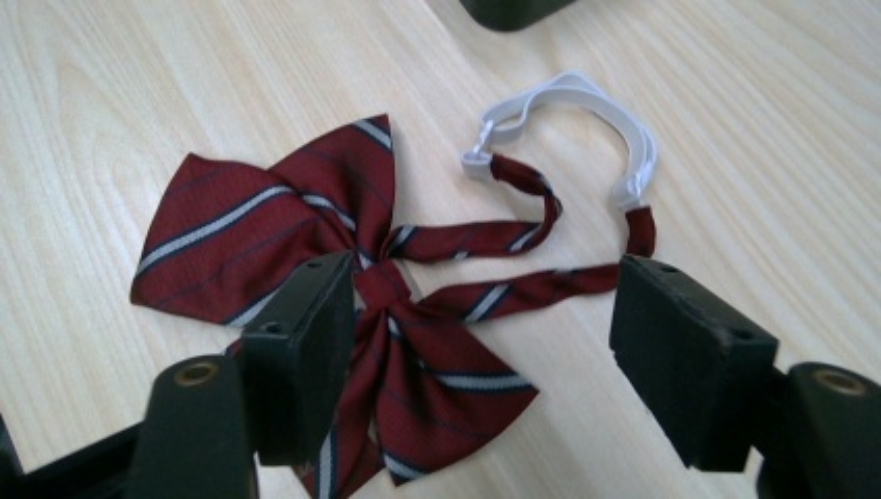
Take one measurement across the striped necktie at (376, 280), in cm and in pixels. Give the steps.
Actual size ≈ 12.7 cm
Endpoints: (270, 167), (509, 422)
Apparent size = √((509 - 270)² + (422 - 167)²) = 349 px
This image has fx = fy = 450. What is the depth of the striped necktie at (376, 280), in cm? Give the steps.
Depth = focal length × actual size / apparent size = 450 × 12.7 / 349 = 16.4 cm
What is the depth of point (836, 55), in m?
0.200
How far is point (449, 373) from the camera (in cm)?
15.0
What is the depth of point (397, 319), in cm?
15.2
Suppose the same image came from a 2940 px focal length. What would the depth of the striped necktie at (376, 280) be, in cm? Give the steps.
Depth = focal length × actual size / apparent size = 2940 × 12.7 / 349 = 107.0 cm
